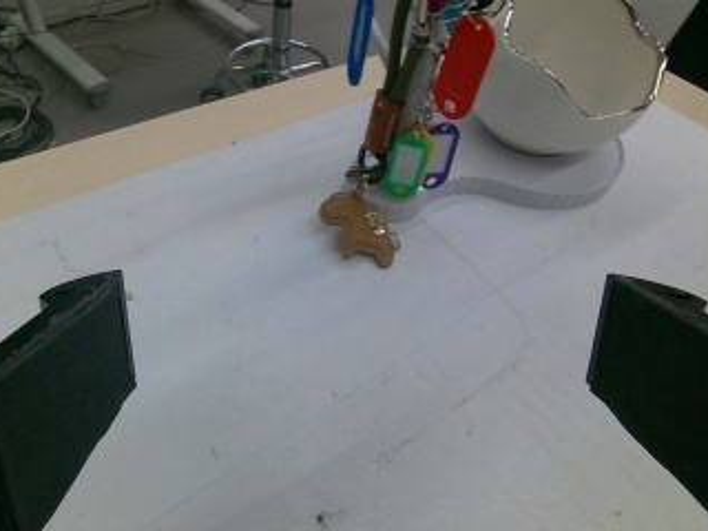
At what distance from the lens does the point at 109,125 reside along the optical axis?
1.269 meters

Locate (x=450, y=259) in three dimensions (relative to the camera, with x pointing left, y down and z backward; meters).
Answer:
(-0.061, -0.004, -0.317)

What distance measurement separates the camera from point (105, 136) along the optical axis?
36.3 centimetres

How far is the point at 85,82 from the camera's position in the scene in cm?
126.9

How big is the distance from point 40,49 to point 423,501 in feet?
5.552

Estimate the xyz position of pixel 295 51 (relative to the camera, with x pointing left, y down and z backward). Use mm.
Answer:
(189, -681, -1510)

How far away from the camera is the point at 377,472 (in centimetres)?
22.4

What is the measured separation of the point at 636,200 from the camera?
15.34 inches

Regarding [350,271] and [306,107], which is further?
[306,107]

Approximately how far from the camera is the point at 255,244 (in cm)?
29.7

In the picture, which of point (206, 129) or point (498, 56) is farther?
point (206, 129)

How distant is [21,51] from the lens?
1.410 meters

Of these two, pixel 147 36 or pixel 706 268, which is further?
pixel 147 36

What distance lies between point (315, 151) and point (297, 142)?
0.016m

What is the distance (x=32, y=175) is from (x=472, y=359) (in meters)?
0.321

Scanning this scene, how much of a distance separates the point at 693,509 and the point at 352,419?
16.7cm

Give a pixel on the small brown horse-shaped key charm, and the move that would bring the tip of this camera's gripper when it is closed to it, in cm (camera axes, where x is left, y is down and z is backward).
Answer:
(359, 226), offset (-0.3, -3.1, -19.0)

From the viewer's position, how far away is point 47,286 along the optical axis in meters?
0.252
